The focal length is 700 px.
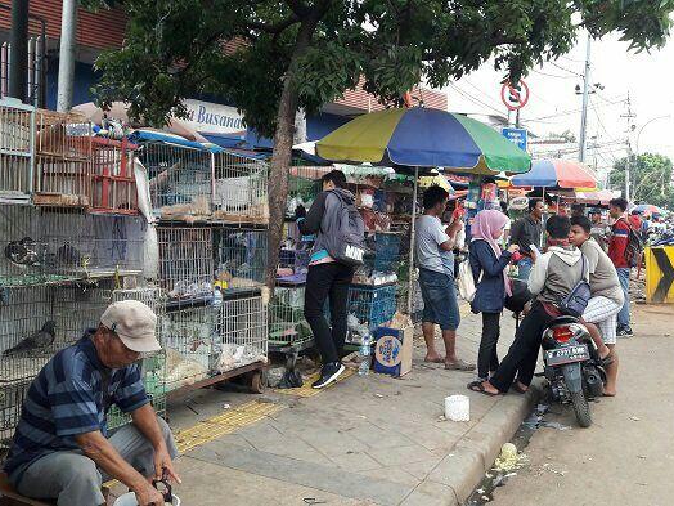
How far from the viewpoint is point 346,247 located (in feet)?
20.7

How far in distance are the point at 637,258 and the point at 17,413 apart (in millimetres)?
12864

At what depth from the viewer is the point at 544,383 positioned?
6826 mm

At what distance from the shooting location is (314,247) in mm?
6519

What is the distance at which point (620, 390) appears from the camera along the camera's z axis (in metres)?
7.06

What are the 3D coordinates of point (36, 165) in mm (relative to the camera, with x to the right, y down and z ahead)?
(-1727, -504, 4118)

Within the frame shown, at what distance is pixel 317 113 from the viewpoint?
8.00 meters

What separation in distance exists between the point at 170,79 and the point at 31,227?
394 centimetres

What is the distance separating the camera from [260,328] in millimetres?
6123

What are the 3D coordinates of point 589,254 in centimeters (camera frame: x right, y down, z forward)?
(242, 1, 654)

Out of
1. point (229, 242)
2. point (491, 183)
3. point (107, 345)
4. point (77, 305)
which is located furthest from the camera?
point (491, 183)

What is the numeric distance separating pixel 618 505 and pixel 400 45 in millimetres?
4798

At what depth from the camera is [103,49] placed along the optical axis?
11.3m

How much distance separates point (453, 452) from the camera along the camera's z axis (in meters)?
4.88

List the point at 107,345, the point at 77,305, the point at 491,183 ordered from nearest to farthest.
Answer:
1. the point at 107,345
2. the point at 77,305
3. the point at 491,183

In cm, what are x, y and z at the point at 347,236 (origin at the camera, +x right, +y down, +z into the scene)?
(10, -15, 630)

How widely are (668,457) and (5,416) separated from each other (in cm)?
458

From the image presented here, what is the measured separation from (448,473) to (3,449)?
2.67 metres

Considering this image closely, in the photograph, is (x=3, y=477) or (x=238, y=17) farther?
(x=238, y=17)

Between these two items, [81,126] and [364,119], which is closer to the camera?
[81,126]

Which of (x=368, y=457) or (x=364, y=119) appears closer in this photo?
(x=368, y=457)

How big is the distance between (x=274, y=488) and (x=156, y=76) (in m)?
5.31

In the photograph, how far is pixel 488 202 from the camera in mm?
11893
